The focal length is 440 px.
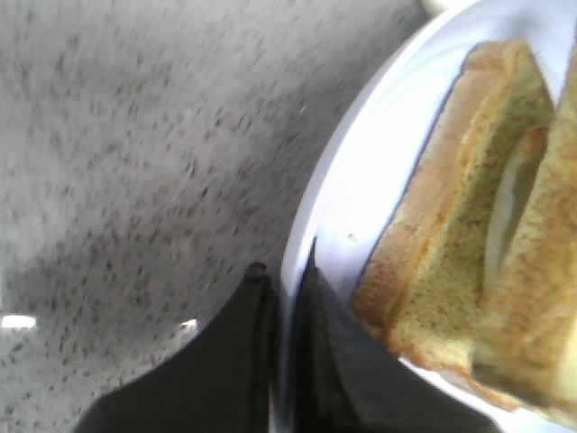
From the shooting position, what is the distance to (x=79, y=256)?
0.16m

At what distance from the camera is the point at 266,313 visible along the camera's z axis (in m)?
0.10

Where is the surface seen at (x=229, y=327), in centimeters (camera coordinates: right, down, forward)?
(-1.1, 2.5, 8.5)

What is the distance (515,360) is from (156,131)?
138 mm

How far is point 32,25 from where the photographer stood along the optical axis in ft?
0.50

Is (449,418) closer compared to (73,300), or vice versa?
(449,418)

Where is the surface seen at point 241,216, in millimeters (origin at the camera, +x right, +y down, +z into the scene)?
(-20, 8, 181)

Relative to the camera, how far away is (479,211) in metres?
0.15

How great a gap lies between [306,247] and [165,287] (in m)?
0.08

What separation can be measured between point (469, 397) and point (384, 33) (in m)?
0.16

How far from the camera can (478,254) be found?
0.15m

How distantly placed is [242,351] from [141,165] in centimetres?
10.9

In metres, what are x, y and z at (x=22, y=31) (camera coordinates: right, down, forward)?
(-0.091, -0.057, 0.152)

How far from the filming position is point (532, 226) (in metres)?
0.12

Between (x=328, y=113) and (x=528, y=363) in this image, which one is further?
(x=328, y=113)

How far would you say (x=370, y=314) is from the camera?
5.74 inches

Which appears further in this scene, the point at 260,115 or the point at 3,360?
the point at 260,115

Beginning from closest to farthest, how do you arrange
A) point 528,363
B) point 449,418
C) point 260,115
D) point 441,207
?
point 449,418 → point 528,363 → point 441,207 → point 260,115

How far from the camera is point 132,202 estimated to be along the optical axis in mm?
165

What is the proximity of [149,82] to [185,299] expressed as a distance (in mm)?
84

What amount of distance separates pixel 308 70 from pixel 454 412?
153 mm

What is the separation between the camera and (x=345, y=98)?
0.646ft

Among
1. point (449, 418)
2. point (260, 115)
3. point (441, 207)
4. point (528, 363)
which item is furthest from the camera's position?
point (260, 115)
